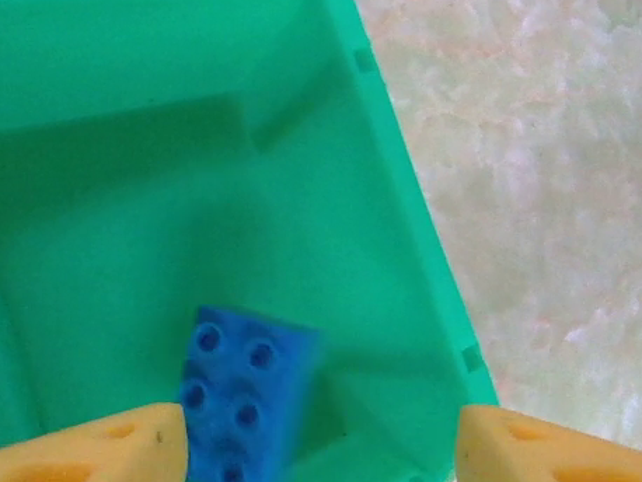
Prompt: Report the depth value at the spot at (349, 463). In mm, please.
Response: 194 millimetres

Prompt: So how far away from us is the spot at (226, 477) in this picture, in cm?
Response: 16.3 centimetres

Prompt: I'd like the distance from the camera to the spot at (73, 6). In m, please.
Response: 0.123 metres

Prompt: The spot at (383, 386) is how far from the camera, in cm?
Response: 18.6 centimetres

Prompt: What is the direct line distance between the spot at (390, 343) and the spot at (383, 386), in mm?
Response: 20 millimetres

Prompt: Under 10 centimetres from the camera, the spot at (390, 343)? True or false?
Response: false

